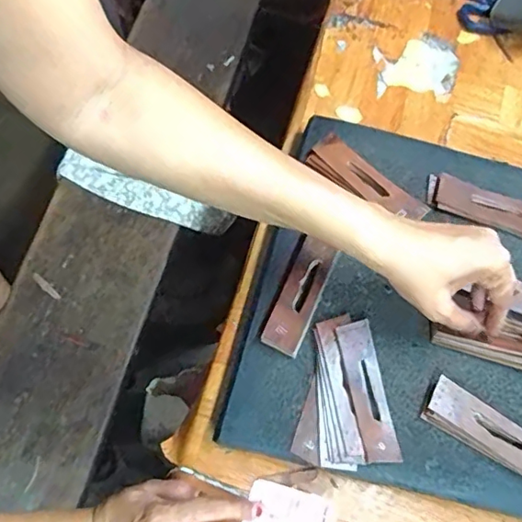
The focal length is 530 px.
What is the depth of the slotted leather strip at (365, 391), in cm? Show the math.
Edge pixels: (349, 322), (385, 464)
Real size ~ 12.2 cm
Apparent size = sqrt((385 - 349)**2 + (464 - 322)**2) = 146 px
Distance from the camera = focal length * real size / apparent size = 530 * 12.2 / 146 = 44.3 cm
